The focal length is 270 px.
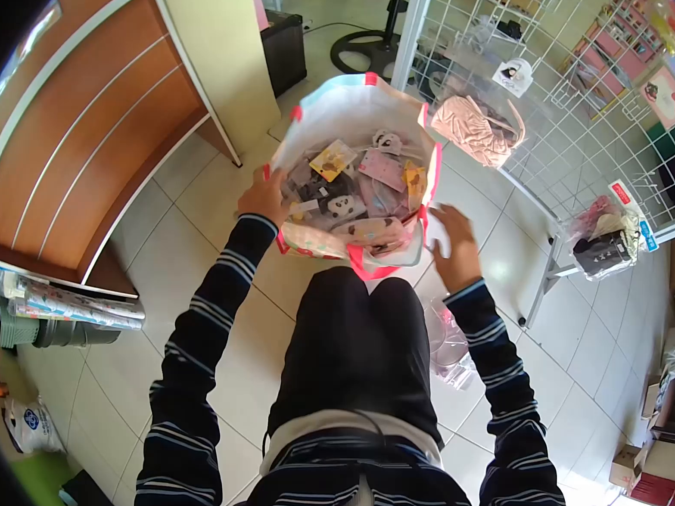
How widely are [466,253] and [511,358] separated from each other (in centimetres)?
17.1

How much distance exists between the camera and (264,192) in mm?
372

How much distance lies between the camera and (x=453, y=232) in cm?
32.2

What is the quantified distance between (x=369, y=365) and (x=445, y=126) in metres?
0.516

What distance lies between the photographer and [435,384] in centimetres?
65.2

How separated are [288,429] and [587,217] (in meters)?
0.753

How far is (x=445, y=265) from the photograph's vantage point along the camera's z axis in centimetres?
34.0

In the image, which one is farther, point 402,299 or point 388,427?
point 402,299

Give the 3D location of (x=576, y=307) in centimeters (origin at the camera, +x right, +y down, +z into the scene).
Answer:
(92.2, 20.5, 69.7)

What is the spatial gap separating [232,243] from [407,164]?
0.491 metres

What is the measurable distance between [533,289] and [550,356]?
0.867 feet

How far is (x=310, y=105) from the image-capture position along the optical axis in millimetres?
495

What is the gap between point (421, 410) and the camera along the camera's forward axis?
39.0 centimetres

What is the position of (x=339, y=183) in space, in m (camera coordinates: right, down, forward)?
(0.003, -0.168, 0.627)

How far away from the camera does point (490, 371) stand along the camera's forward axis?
31.3cm

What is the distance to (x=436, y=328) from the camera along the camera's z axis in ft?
2.191

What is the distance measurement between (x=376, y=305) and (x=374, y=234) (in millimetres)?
171

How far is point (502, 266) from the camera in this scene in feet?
2.460

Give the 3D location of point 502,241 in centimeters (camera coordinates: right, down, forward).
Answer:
(54.9, -4.3, 76.5)
